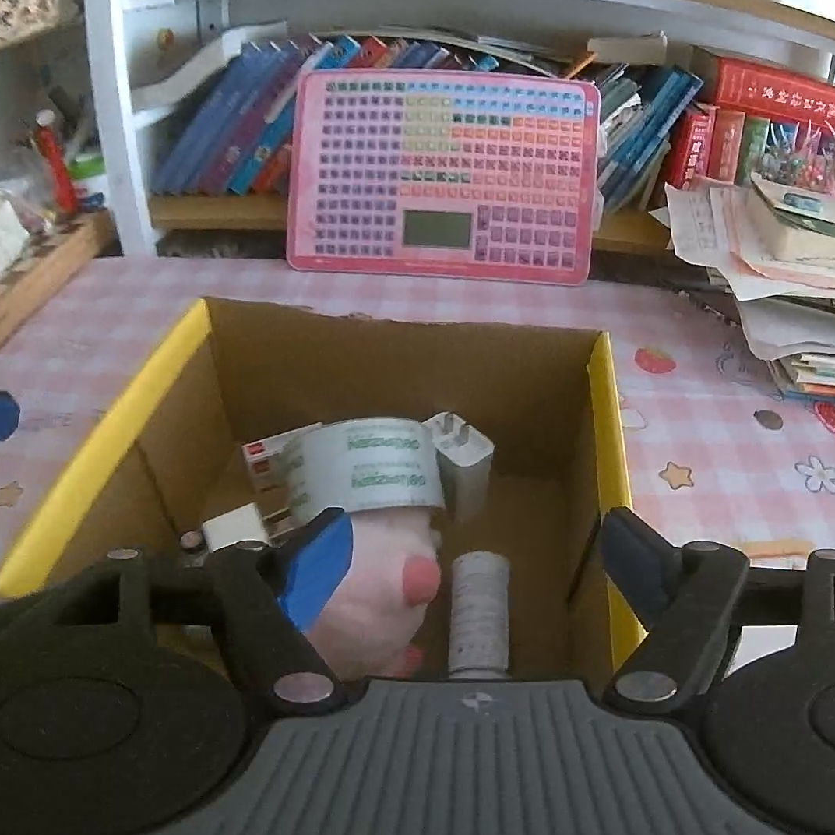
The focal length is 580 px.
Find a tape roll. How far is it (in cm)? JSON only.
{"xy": [365, 464], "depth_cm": 27.2}
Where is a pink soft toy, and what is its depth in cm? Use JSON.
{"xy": [365, 629], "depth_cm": 22.9}
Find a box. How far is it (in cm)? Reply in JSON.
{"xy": [240, 372], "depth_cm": 35.0}
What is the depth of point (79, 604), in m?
0.065
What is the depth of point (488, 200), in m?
0.578
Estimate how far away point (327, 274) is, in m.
0.593
